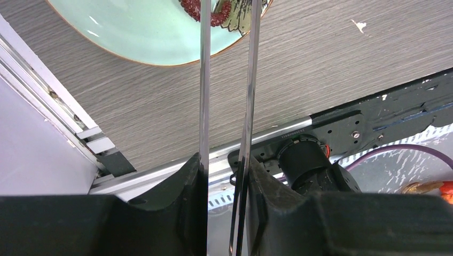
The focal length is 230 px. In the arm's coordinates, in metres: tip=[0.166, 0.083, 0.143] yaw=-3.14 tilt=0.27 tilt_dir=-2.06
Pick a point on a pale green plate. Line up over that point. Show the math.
Pale green plate: pixel (145, 29)
Spot straight below the gripper: (208, 74)
Error right in the image ≈ -0.055 m
Error up in the image ≈ 0.054 m
Image right, in the arm's axes = (cos(yaw), sin(yaw)) = (cos(-3.14), sin(-3.14)) = (-1.000, -0.002)
Image up, in the arm's axes = (-sin(yaw), cos(yaw)) = (0.002, -1.000)
Move = error right * image right + error up * image up = -0.055 * (-1.000, -0.002) + 0.054 * (0.002, -1.000) = (0.055, -0.054) m
Target = tip + move = (0.166, 0.083) + (0.055, -0.054) = (0.221, 0.029) m
Distance to move = sqrt(0.055^2 + (-0.054)^2) = 0.077 m
Lined up to begin with (within 0.02 m)? 0.077 >= 0.02, so no
